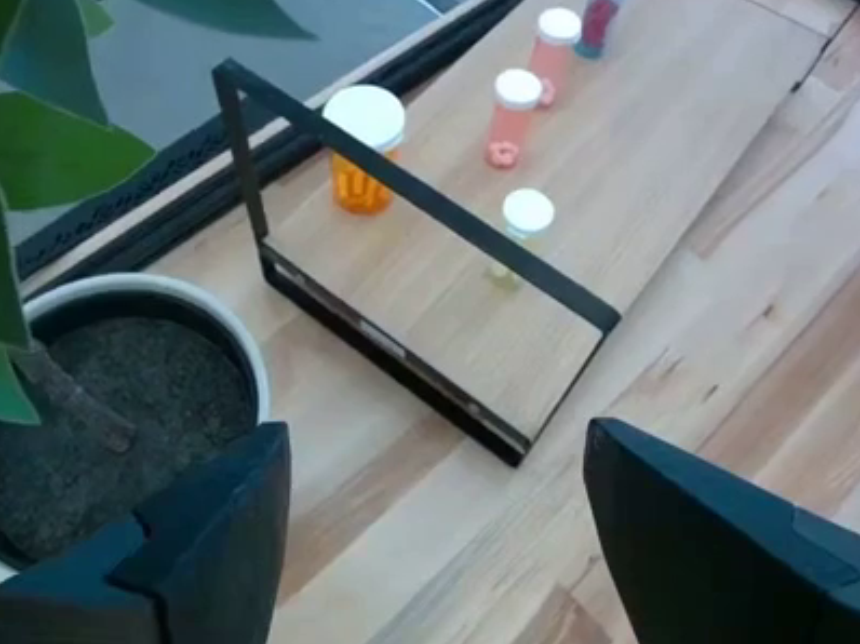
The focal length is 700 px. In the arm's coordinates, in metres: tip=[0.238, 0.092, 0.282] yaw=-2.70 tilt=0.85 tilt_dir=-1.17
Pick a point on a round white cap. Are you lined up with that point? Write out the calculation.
Round white cap: at (364, 109)
Where the gripper would land if lowered straight down: (368, 636)
Offset right in the image ≈ -0.008 m
Offset up in the image ≈ 0.258 m
Image right, in the arm's axes = (cos(yaw), sin(yaw)) = (cos(-2.70), sin(-2.70)) = (-0.904, -0.427)
Image up, in the arm's axes = (-sin(yaw), cos(yaw)) = (0.427, -0.904)
Move = offset right × image right + offset up × image up = -0.008 × (-0.904, -0.427) + 0.258 × (0.427, -0.904) = (0.117, -0.230) m
Target = tip + move = (0.238, 0.092) + (0.117, -0.230) = (0.355, -0.138) m
Length of the move = √(0.117² + (-0.230)²) = 0.258 m
Lined up (within 0.02 m)? 0.258 ≥ 0.02, so no
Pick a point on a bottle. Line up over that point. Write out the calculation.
Bottle: at (519, 87)
Where the gripper would land if lowered straight down: (368, 636)
Offset right in the image ≈ 0.081 m
Offset up in the image ≈ 0.282 m
Image right, in the arm's axes = (cos(yaw), sin(yaw)) = (cos(-2.70), sin(-2.70)) = (-0.904, -0.427)
Image up, in the arm's axes = (-sin(yaw), cos(yaw)) = (0.427, -0.904)
Move = offset right × image right + offset up × image up = 0.081 × (-0.904, -0.427) + 0.282 × (0.427, -0.904) = (0.047, -0.290) m
Target = tip + move = (0.238, 0.092) + (0.047, -0.290) = (0.285, -0.198) m
Length of the move = √(0.047² + (-0.290)²) = 0.294 m
Lined up to begin with (within 0.02 m)? 0.294 ≥ 0.02, so no
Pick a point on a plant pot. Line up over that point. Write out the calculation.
Plant pot: at (111, 310)
Where the gripper would land if lowered straight down: (368, 636)
Offset right in the image ≈ -0.121 m
Offset up in the image ≈ 0.123 m
Image right, in the arm's axes = (cos(yaw), sin(yaw)) = (cos(-2.70), sin(-2.70)) = (-0.904, -0.427)
Image up, in the arm's axes = (-sin(yaw), cos(yaw)) = (0.427, -0.904)
Move = offset right × image right + offset up × image up = -0.121 × (-0.904, -0.427) + 0.123 × (0.427, -0.904) = (0.162, -0.060) m
Target = tip + move = (0.238, 0.092) + (0.162, -0.060) = (0.400, 0.032) m
Length of the move = √(0.162² + (-0.060)²) = 0.173 m
Lined up to begin with (within 0.02 m)? 0.173 ≥ 0.02, so no
